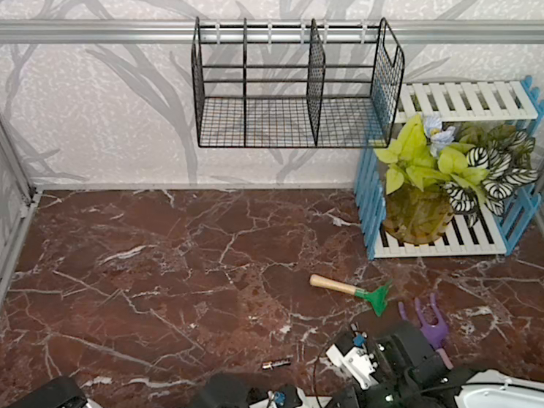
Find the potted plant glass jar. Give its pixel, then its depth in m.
(442, 174), 0.917 m
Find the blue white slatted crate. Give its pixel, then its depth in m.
(494, 229), 1.138 m
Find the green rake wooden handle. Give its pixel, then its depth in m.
(376, 296), 1.044 m
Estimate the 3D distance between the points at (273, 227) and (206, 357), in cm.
32.9
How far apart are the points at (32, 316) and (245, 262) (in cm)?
42.2
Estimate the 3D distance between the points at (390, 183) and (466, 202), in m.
0.12
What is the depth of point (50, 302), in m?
1.04
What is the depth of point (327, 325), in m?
1.01
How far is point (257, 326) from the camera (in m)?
1.01
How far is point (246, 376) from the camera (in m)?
0.95
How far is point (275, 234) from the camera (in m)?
1.15
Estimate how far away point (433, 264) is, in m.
1.10
